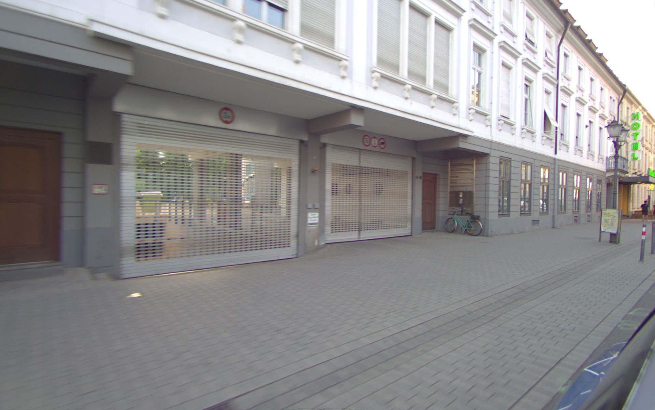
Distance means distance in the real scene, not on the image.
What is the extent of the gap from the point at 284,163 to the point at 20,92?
5.68m

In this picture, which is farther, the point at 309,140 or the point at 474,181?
the point at 474,181

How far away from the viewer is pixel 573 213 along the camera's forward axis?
68.8 feet

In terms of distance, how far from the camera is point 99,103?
676 cm

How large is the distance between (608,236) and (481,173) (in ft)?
18.4

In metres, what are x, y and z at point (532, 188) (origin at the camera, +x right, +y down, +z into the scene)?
(10.34, -0.61, 16.72)

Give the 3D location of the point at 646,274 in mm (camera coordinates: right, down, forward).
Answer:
(6647, 1449, 6963)

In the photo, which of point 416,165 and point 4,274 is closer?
point 4,274

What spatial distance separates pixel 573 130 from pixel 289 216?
20111mm

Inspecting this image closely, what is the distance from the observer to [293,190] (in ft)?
32.3

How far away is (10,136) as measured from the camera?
6184 mm

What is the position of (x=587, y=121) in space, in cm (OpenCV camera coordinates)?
(1760, -510, 2256)

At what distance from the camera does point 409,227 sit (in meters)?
13.4

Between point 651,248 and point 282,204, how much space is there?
38.9ft

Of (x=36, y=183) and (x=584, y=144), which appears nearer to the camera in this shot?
(x=36, y=183)

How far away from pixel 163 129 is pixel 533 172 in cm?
1667

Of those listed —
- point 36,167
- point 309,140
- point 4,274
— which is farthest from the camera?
point 309,140

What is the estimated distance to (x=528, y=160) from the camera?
16.2 m

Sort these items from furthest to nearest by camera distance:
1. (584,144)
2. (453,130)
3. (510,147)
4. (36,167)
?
(584,144)
(510,147)
(453,130)
(36,167)

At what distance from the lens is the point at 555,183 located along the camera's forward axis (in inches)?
735

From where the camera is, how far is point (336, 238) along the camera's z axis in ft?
35.7

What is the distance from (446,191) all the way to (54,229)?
45.5 ft

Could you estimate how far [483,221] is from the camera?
45.9ft
